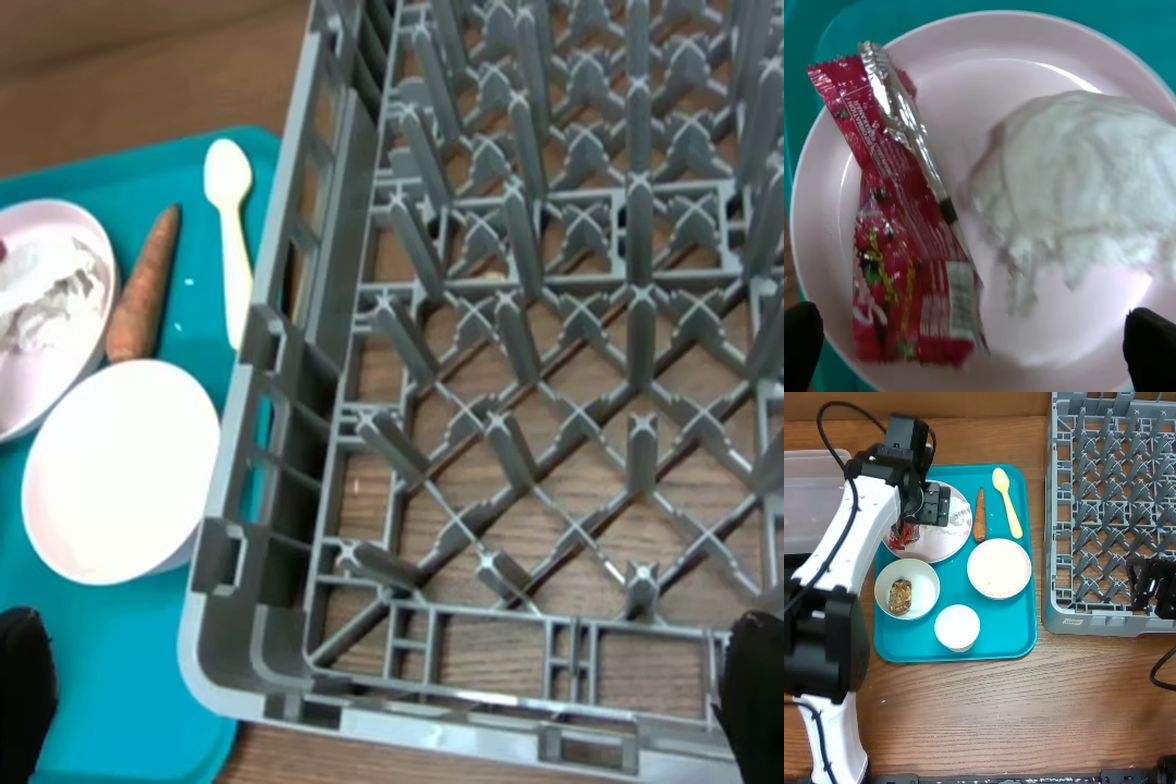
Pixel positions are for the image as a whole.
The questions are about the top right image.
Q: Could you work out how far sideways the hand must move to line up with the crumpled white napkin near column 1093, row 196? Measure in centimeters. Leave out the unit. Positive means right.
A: +5
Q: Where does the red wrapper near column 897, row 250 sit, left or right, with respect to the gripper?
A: left
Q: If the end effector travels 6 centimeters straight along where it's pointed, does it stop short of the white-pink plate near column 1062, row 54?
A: Yes.
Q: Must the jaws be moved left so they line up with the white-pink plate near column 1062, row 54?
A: No.
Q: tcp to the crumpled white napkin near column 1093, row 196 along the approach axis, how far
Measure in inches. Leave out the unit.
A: 2
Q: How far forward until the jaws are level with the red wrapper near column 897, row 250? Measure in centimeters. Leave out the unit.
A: 6
